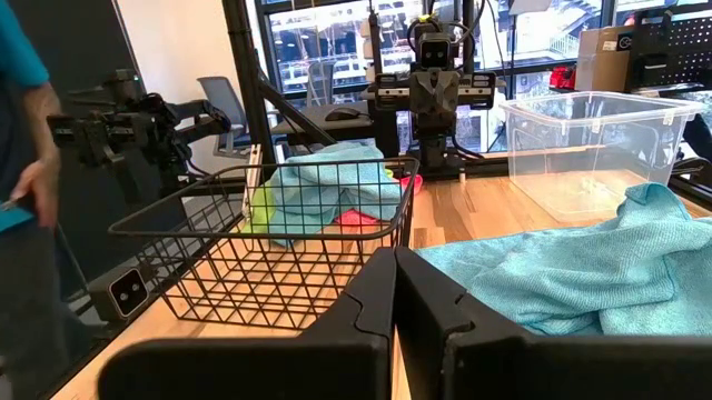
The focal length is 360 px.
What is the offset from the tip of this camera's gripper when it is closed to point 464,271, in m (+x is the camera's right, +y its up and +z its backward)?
(0.099, -0.059, -0.278)

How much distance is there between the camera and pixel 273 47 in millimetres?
3669

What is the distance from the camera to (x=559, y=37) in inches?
131.49

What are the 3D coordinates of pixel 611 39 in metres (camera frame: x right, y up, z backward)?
(1.430, 0.925, -2.046)

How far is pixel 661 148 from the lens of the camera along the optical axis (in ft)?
1.513

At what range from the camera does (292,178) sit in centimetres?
59.5

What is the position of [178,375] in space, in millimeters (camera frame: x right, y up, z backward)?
(-18, -17, -35)

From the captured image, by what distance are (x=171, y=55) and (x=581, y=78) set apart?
132.14 inches

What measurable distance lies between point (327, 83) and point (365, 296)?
344.5 cm

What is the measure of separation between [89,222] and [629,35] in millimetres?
3338

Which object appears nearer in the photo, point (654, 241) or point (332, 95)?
point (654, 241)

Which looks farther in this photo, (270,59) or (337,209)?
(270,59)

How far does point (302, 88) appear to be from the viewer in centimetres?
374.8

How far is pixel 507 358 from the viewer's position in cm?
3.9

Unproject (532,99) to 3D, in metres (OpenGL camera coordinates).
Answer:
(0.317, 0.188, -0.668)

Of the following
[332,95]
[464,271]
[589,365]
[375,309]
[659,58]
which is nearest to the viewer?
[589,365]

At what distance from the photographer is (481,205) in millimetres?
609

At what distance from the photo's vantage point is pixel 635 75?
1.996 metres

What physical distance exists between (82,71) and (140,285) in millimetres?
2366

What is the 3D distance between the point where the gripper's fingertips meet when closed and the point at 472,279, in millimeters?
283

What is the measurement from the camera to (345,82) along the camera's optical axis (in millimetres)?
3641

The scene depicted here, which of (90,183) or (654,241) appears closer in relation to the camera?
(654,241)

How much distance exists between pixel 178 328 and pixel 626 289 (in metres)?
0.434

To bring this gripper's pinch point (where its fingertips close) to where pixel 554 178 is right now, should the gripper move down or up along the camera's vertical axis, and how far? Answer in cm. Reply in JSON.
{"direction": "up", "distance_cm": 4.9}

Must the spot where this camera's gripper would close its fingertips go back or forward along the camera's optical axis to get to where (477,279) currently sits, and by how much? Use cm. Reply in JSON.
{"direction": "forward", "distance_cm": 24.7}

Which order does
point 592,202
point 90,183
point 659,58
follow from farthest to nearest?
point 90,183 → point 659,58 → point 592,202

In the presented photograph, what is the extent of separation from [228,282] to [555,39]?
3863 mm
